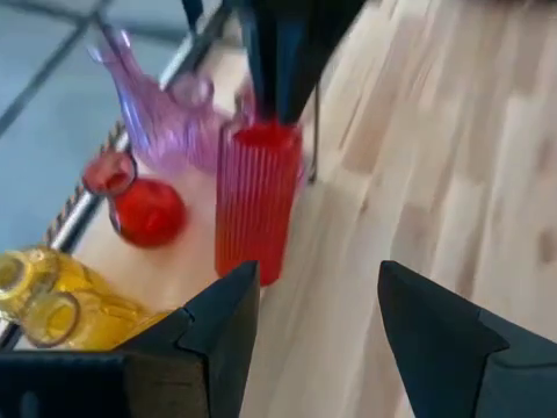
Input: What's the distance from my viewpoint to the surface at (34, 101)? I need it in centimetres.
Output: About 171.2 cm.
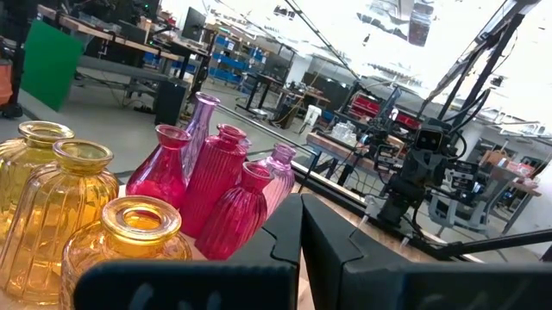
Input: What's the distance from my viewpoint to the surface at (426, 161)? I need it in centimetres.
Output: About 55.3 cm.
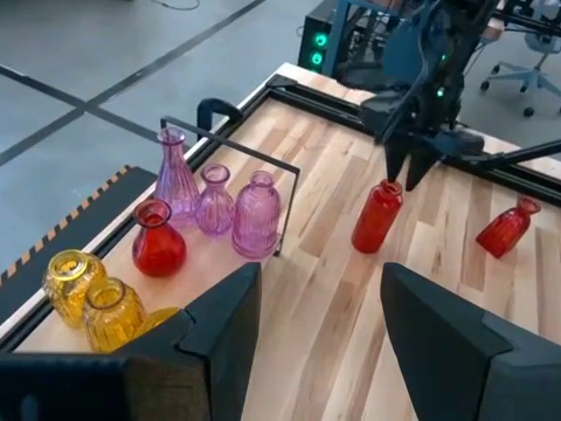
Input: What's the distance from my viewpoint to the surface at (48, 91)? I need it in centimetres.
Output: About 219.9 cm.
